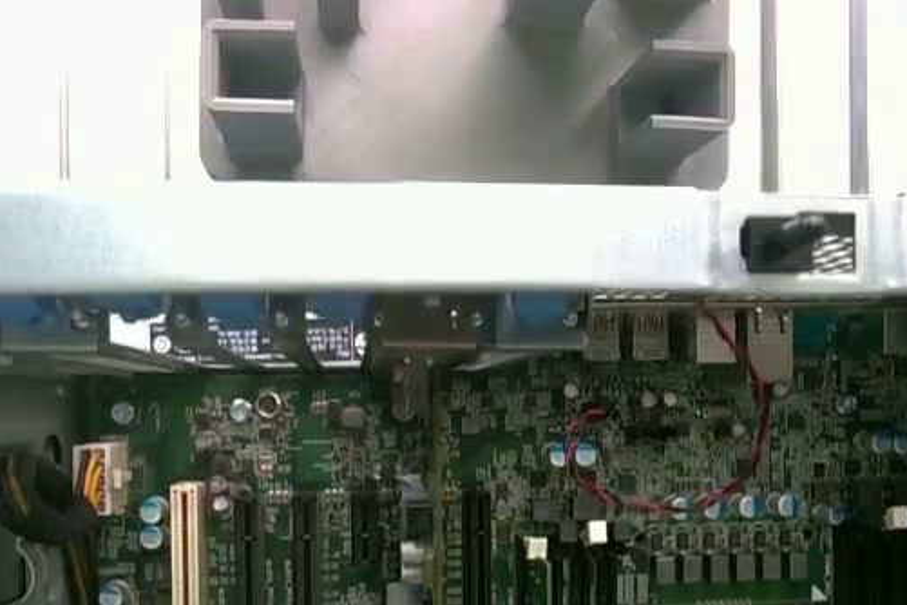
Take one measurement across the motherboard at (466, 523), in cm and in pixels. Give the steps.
Physical size: about 26.5 cm
Opposite edges: (127, 510), (832, 539)
Size in the image = sqrt((832 - 127)^2 + (539 - 510)^2) = 706 px
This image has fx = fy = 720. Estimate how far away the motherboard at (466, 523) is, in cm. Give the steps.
Distance from the camera = focal length * physical size / size in the image = 720 * 26.5 / 706 = 27.0 cm
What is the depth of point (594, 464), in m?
0.264
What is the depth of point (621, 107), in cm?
27.3
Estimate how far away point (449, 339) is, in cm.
14.8
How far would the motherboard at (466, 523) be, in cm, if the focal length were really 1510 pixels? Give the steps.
Distance from the camera = focal length * physical size / size in the image = 1510 * 26.5 / 706 = 56.7 cm
